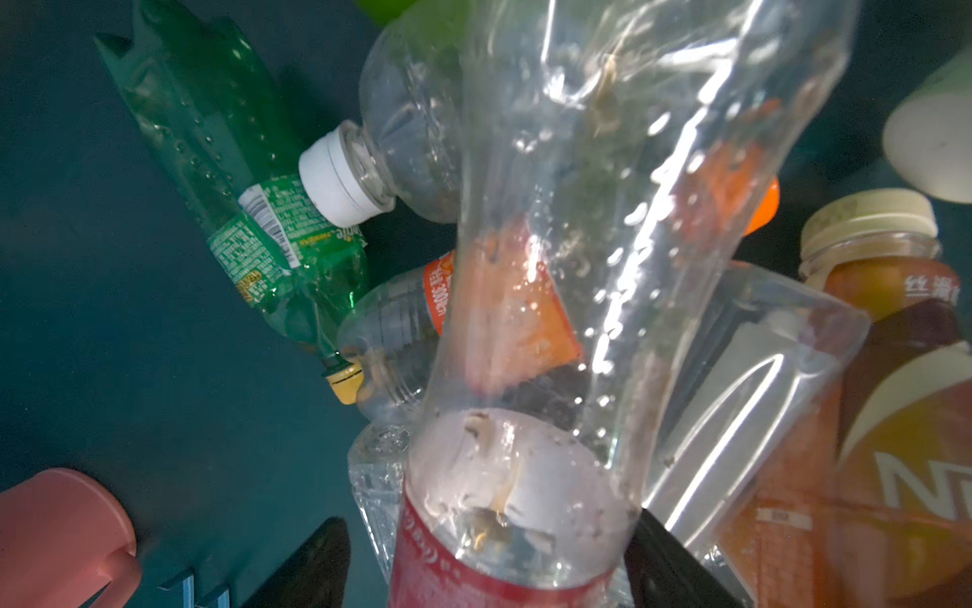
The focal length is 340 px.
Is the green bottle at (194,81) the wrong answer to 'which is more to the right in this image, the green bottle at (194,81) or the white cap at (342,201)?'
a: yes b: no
a
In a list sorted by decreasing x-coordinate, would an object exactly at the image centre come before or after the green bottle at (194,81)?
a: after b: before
b
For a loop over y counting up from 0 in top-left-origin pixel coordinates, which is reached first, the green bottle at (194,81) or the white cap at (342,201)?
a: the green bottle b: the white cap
a
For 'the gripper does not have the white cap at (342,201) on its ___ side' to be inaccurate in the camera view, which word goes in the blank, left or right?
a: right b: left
b
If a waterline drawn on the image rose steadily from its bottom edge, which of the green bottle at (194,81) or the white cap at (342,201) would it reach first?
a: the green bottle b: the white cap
b
